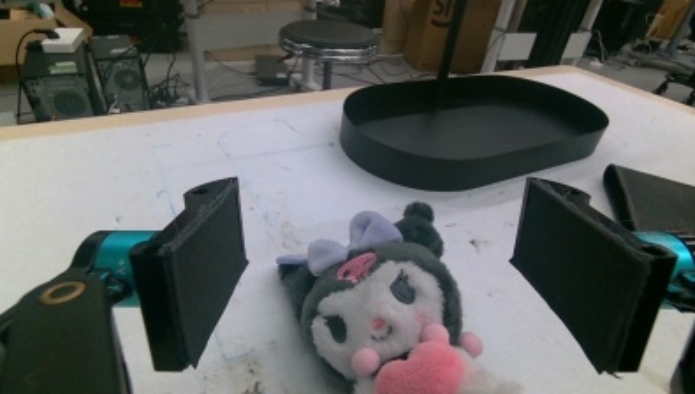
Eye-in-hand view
Q: Is the surface at 405,60 nearer the camera than the surface at 446,317 is?
A: no
Q: how far away is the surface at 641,125 from the camera in this shot
Give it in centimeters. Roughly is fine. Tell me briefly.
A: About 46 cm.
Q: Which is closer: the surface at 236,291, the surface at 168,271? Answer in a sentence.
A: The surface at 168,271 is nearer the lens.
